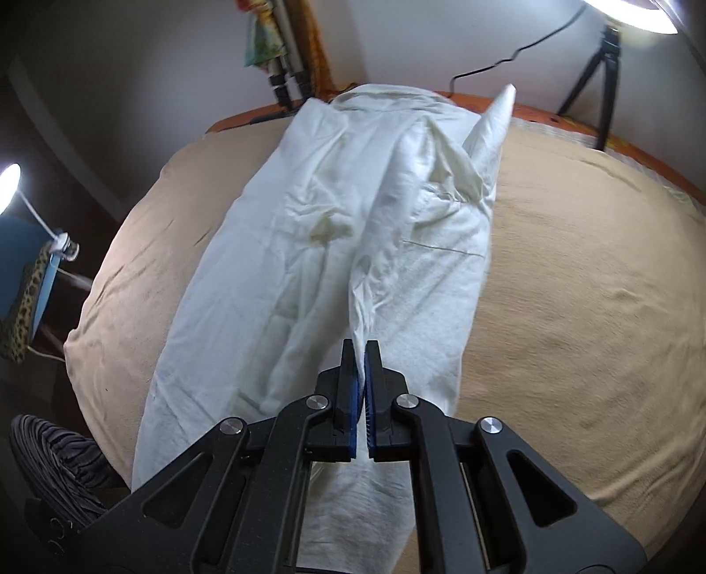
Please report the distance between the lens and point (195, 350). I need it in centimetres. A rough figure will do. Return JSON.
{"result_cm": 19}
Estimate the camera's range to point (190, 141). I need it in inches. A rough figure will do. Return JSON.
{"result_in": 24}
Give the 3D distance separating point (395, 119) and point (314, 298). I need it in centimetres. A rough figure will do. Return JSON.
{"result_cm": 24}
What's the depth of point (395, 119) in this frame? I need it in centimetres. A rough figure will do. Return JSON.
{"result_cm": 29}
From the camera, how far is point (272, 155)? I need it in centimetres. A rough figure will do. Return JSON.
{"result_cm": 30}
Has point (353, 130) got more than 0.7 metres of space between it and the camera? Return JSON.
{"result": false}
